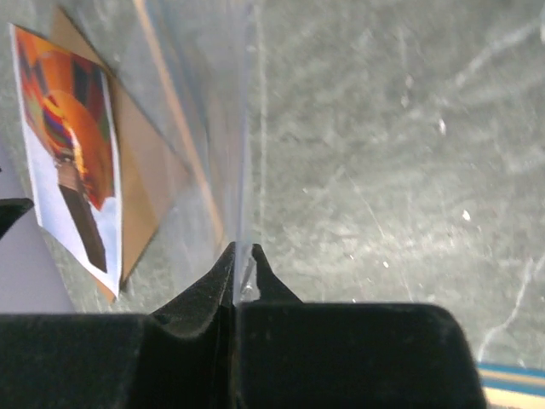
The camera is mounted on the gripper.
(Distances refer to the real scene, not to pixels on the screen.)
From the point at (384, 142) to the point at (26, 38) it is 573 millimeters.
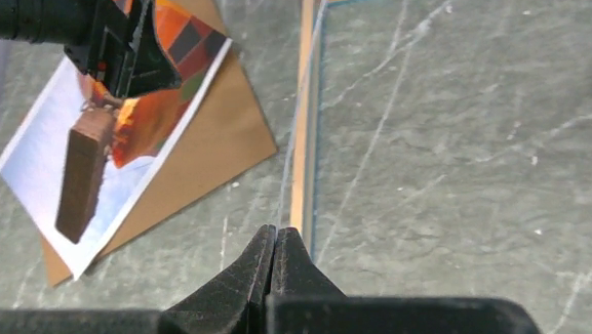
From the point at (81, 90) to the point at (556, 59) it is 653 millimeters.
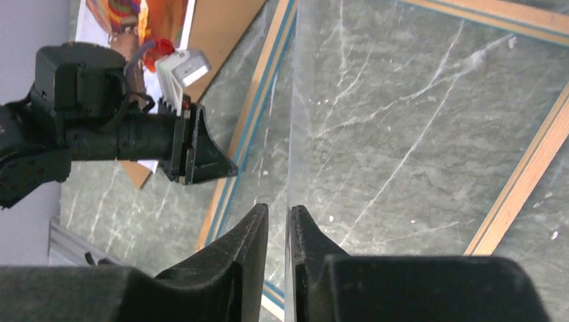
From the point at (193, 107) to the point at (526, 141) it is 349 millimeters.
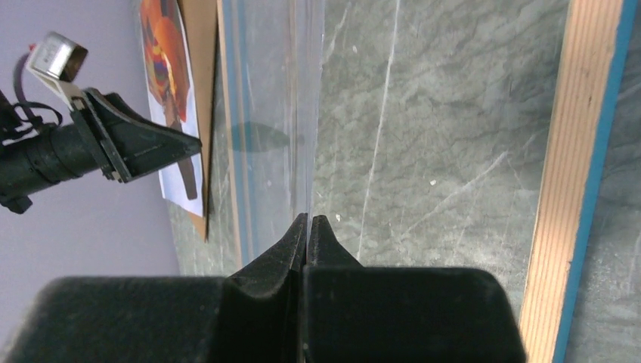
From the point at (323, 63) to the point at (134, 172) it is 243 millimeters.
